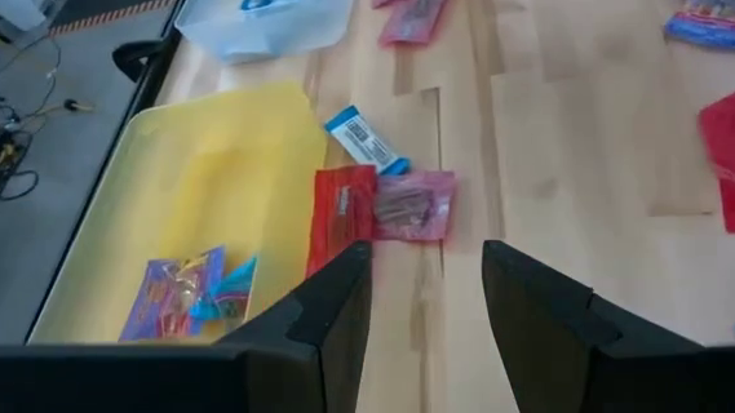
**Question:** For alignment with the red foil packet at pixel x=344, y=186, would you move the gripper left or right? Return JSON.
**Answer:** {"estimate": "left"}

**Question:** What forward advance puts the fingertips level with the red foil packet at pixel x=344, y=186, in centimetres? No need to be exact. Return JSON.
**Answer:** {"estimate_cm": 21}

